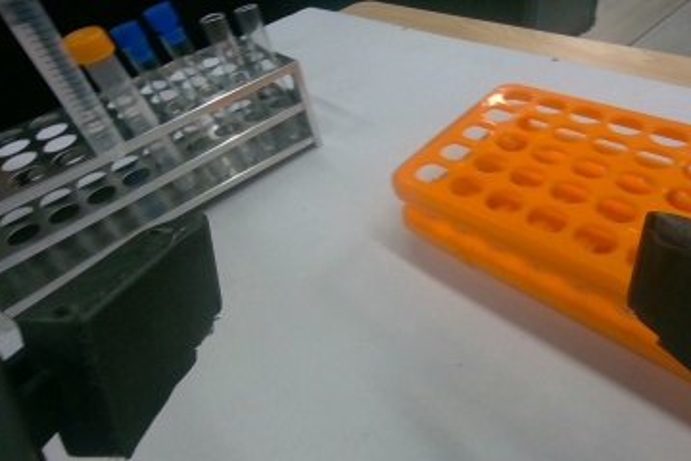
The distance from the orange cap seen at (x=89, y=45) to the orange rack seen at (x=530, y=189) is 241mm.
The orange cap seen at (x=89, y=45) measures 19mm across.
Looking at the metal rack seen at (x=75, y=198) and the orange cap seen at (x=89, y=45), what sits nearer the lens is the orange cap.
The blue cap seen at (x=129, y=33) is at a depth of 240mm.
